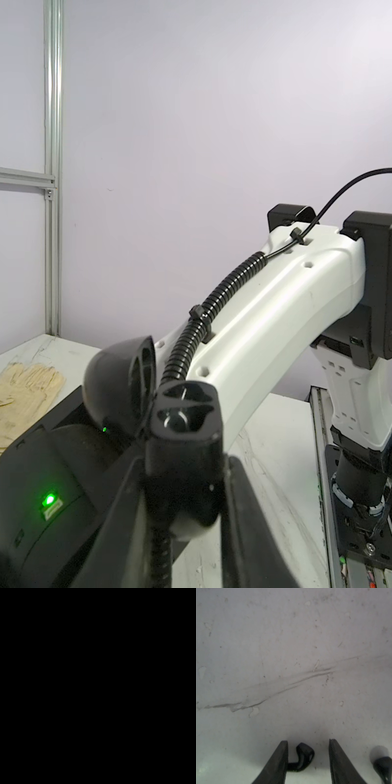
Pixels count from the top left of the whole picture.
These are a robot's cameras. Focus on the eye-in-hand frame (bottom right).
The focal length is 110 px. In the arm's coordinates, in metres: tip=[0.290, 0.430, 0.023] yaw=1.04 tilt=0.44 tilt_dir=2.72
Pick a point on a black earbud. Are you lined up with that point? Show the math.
Black earbud: pixel (304, 755)
Spot straight below the gripper: (306, 743)
Gap right in the picture: about -0.001 m
Gap up in the picture: about -0.010 m
Picture right, in the arm's axes = (cos(yaw), sin(yaw)) = (cos(1.04), sin(1.04)) = (0.506, 0.862)
Picture up, in the arm's axes = (-sin(yaw), cos(yaw)) = (-0.862, 0.506)
Move = gap right * picture right + gap up * picture up = -0.001 * (0.506, 0.862) + (-0.010) * (-0.862, 0.506) = (0.008, -0.006) m
Target = tip + move = (0.290, 0.430) + (0.008, -0.006) = (0.298, 0.424) m
Distance to move = sqrt(0.008^2 + (-0.006)^2) = 0.010 m
Lined up (within 0.02 m)? 0.010 < 0.02, so yes
